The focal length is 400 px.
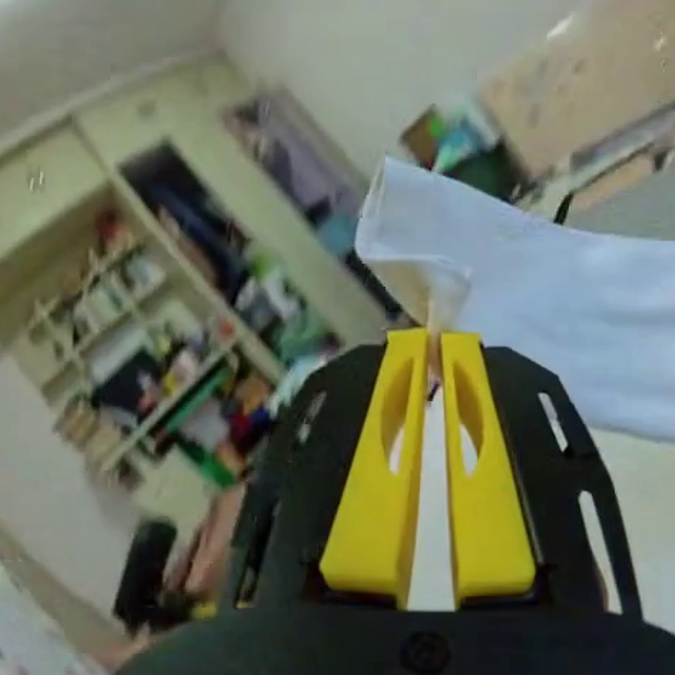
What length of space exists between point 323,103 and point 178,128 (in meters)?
1.10

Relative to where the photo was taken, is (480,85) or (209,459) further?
(209,459)

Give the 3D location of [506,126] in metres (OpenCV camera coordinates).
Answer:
(0.864, -1.160, 1.891)

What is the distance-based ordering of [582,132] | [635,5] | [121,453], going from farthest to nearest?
[121,453], [582,132], [635,5]

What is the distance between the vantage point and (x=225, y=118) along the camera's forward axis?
2.96m

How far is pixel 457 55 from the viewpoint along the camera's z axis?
1906mm

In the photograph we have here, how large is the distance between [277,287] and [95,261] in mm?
1475

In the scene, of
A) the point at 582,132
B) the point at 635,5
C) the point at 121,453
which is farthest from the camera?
the point at 121,453

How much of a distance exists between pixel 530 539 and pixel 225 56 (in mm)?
4064

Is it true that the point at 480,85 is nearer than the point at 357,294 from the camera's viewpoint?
Yes

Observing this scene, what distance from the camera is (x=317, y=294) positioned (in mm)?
2941

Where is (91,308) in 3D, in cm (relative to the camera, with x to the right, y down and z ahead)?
(-184.1, -21.0, 278.7)

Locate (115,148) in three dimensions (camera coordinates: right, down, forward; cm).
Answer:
(-163.1, -129.9, 254.9)

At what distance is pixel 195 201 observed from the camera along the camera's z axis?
110.00 inches

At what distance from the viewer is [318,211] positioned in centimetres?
328.0

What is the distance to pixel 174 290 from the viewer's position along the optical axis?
3.07 m

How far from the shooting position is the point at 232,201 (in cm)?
284.7

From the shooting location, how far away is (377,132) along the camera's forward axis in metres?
2.67

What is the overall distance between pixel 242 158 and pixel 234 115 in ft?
1.40

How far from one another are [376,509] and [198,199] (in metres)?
3.09

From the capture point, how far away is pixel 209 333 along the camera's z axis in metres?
2.80

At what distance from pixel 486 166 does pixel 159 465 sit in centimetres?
261.5

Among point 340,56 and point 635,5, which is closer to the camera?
point 635,5
